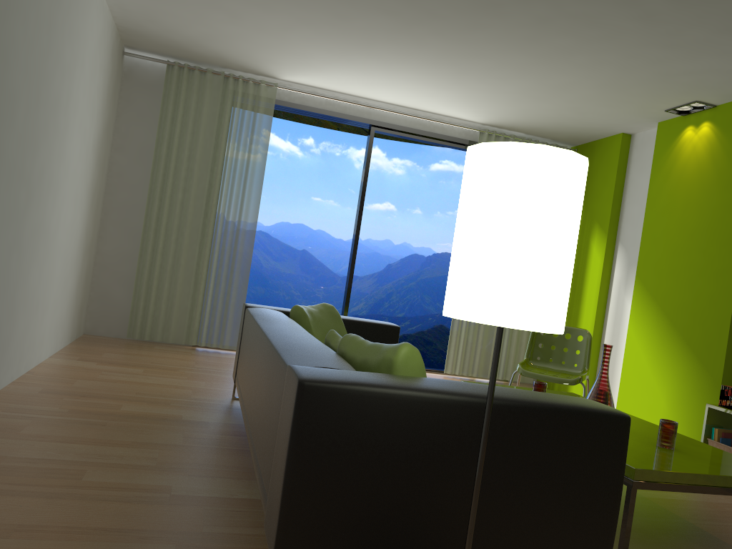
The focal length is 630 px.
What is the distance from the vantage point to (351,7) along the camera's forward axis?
163 inches

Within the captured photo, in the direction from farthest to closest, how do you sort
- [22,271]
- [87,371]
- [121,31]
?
[121,31] > [87,371] > [22,271]

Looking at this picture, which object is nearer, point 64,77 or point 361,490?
point 361,490

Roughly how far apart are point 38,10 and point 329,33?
2075 mm

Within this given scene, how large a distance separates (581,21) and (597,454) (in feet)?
9.69

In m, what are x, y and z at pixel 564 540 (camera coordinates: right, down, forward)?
(0.57, 0.77, 1.83)

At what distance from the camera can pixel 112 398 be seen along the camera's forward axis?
365 centimetres

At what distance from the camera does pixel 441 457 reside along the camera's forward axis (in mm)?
1717

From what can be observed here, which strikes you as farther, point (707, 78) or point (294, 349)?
point (707, 78)

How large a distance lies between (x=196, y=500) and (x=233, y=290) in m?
3.77

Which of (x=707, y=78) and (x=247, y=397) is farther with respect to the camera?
(x=707, y=78)

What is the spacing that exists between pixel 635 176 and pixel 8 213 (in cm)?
520

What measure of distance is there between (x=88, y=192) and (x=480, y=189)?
4484mm

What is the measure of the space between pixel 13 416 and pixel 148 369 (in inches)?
63.7

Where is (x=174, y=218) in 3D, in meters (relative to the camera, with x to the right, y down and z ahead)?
(-1.76, -0.52, 5.85)

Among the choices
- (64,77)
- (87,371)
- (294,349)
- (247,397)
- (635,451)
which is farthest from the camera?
(87,371)

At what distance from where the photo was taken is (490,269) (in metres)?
1.36

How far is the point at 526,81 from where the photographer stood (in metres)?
5.06

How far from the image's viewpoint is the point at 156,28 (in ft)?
16.7

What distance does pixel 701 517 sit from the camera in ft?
9.96

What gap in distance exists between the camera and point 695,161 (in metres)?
5.12

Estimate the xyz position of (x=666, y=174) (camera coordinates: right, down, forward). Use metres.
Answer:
(2.57, -0.85, 5.42)

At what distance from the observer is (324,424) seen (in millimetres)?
1639
